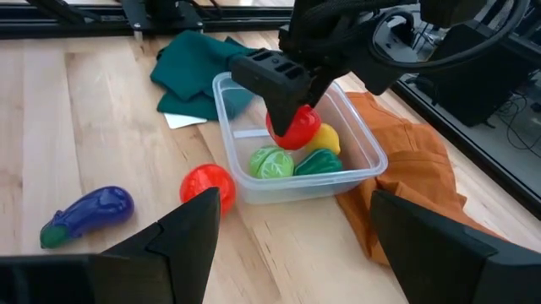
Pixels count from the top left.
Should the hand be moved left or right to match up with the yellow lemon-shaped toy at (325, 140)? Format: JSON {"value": "right"}
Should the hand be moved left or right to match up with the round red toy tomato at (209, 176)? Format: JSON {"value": "left"}
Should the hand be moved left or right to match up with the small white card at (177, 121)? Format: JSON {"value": "left"}
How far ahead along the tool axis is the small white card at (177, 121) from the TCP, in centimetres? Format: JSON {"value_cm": 25.6}
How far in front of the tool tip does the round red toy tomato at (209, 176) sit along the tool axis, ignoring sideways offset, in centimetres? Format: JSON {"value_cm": 14.5}
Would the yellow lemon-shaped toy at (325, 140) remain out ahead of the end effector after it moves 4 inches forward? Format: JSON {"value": true}
